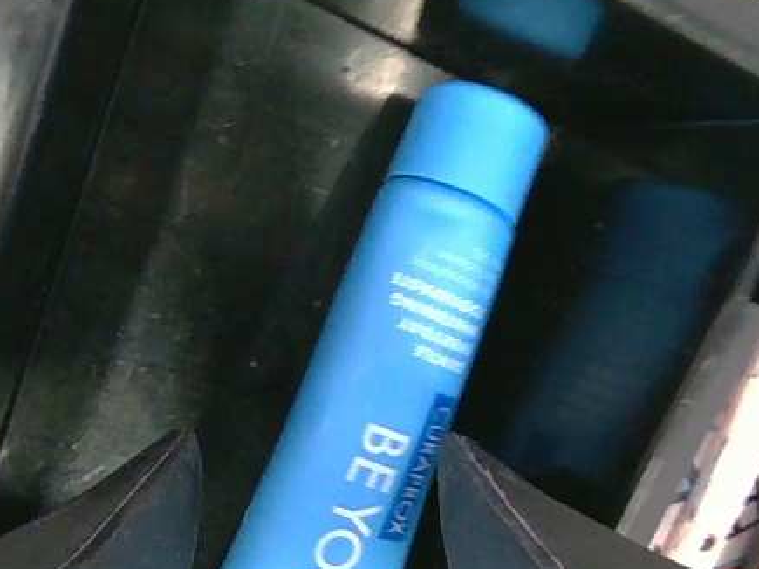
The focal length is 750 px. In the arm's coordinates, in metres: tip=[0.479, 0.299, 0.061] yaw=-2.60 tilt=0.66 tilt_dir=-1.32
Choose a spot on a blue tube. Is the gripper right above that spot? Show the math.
Blue tube: pixel (379, 437)
Going straight down, the gripper lands at: (296, 453)
Gap right in the picture ≈ 0.016 m
Gap up in the picture ≈ 0.003 m
Picture right, in the arm's axes = (cos(yaw), sin(yaw)) = (cos(-2.60), sin(-2.60)) = (-0.857, -0.516)
Picture up, in the arm's axes = (-sin(yaw), cos(yaw)) = (0.516, -0.857)
Move = gap right · picture right + gap up · picture up = 0.016 · (-0.857, -0.516) + 0.003 · (0.516, -0.857) = (-0.012, -0.011) m
New position = tip + move = (0.479, 0.299) + (-0.012, -0.011) = (0.467, 0.288) m
Distance to move = √((-0.012)² + (-0.011)²) = 0.016 m
Lined up (within 0.02 m)? 0.016 < 0.02, so yes
